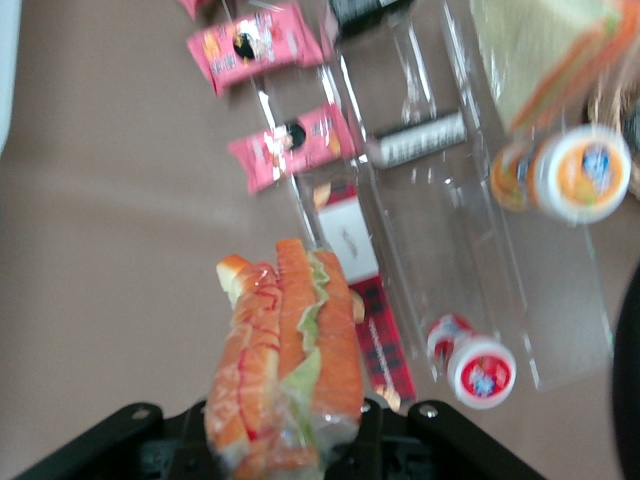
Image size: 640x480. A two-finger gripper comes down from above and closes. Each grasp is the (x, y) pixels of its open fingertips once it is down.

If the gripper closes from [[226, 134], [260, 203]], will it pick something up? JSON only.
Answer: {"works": false, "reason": "off_balance"}

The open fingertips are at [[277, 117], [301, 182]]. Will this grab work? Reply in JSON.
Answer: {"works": true}

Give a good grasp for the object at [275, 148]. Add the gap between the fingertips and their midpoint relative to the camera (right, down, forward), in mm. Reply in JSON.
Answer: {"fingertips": [[280, 118], [305, 179]], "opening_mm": 69, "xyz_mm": [-34, -99, 418]}

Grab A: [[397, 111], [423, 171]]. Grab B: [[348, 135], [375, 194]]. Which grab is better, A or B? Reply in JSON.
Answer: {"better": "A", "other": "slips"}

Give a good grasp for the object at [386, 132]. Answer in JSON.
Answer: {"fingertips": [[402, 111], [419, 171]]}

